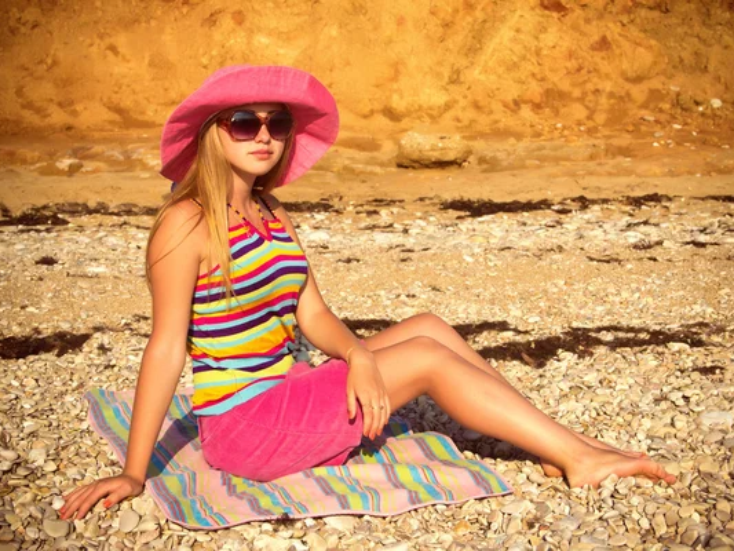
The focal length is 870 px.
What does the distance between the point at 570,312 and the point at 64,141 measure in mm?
11468

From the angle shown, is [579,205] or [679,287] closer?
[679,287]

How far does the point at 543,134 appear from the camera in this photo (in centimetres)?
1557

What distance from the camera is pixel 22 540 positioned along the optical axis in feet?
11.5

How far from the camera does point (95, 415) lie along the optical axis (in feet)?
15.5

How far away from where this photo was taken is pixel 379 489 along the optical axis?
3791 millimetres

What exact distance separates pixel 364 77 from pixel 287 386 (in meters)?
13.8

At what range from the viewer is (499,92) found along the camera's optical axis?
54.0 ft

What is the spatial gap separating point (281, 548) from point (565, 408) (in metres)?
1.99

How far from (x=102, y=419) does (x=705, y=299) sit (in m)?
4.70

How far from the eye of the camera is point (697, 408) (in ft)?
15.4

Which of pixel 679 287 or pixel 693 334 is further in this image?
pixel 679 287

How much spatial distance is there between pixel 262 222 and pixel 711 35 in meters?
15.9

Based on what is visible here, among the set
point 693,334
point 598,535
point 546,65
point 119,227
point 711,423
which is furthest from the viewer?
point 546,65

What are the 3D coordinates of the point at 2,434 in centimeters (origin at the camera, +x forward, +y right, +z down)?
(449, -186, 81)

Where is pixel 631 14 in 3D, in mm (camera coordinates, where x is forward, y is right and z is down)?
(17376, 5283, -5215)

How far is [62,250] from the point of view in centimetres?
921

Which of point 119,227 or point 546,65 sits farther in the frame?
point 546,65

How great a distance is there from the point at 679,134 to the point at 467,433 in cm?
1211

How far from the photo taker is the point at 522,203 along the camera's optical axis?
11.5 m

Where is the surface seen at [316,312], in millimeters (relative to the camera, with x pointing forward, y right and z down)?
(4031, -235, 168)

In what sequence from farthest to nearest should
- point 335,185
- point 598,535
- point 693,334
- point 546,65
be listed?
point 546,65
point 335,185
point 693,334
point 598,535

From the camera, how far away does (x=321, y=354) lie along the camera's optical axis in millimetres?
5994
